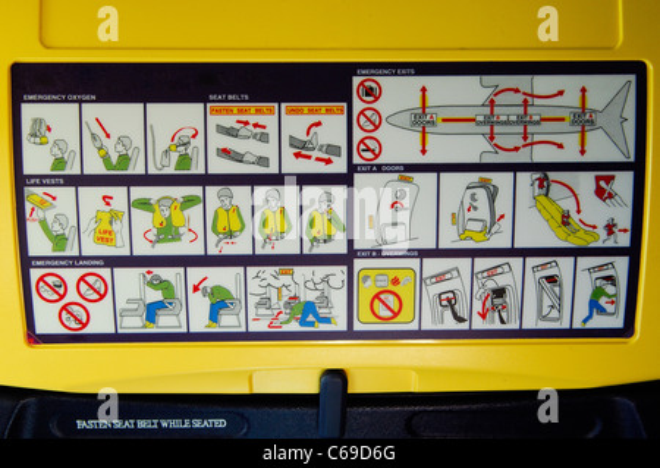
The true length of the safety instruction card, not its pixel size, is 295 mm.
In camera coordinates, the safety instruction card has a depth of 341 mm.
